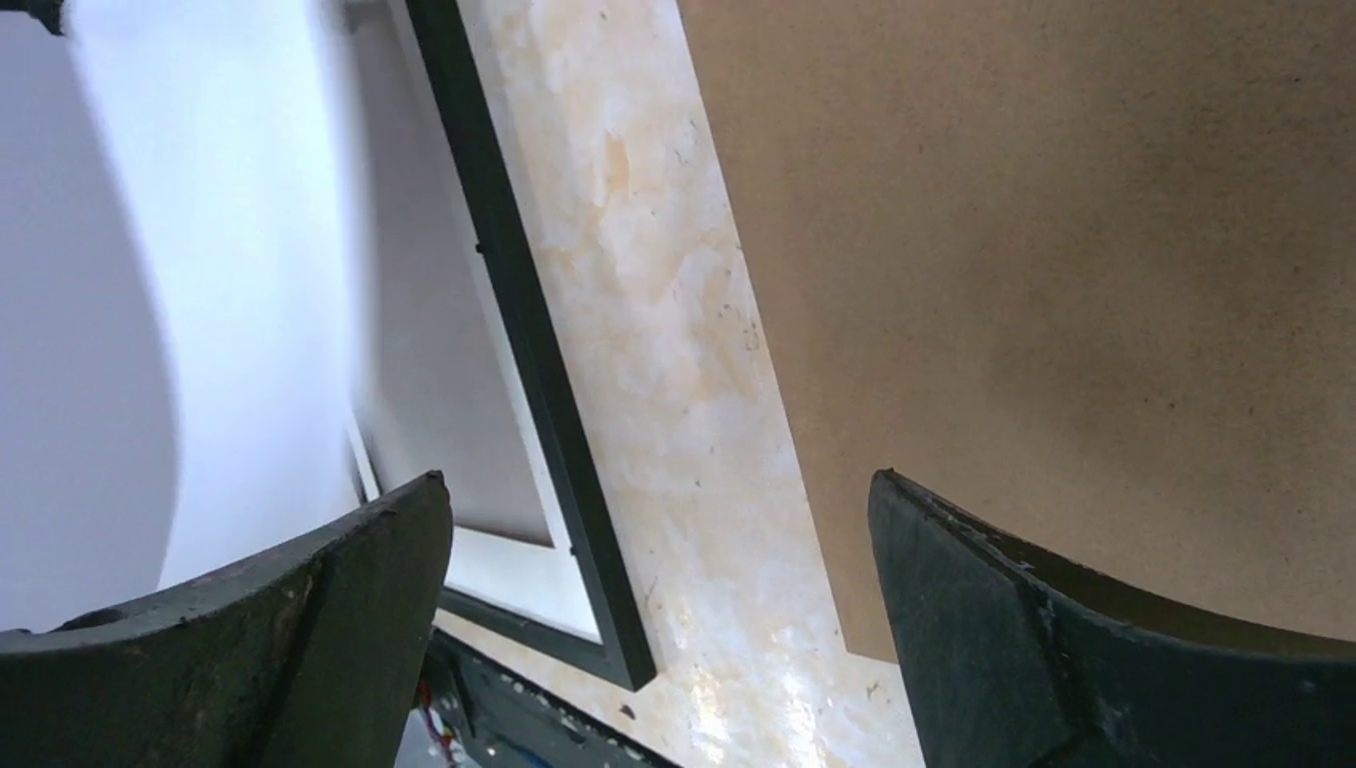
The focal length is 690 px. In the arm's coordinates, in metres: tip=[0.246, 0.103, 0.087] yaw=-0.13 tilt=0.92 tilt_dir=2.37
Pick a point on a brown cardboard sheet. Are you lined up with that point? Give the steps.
Brown cardboard sheet: at (1043, 180)
Spot straight below the gripper: (854, 395)
Error right in the picture ≈ 0.041 m
Error up in the picture ≈ 0.062 m
Picture right, in the arm's axes = (cos(yaw), sin(yaw)) = (cos(-0.13), sin(-0.13)) = (0.992, -0.130)
Picture up, in the arm's axes = (-sin(yaw), cos(yaw)) = (0.130, 0.992)
Move = error right · picture right + error up · picture up = 0.041 · (0.992, -0.130) + 0.062 · (0.130, 0.992) = (0.049, 0.056) m
New position = tip + move = (0.246, 0.103) + (0.049, 0.056) = (0.295, 0.159) m
Distance to move = √(0.049² + 0.056²) = 0.074 m
Lined up (within 0.02 m)? 0.074 ≥ 0.02, so no
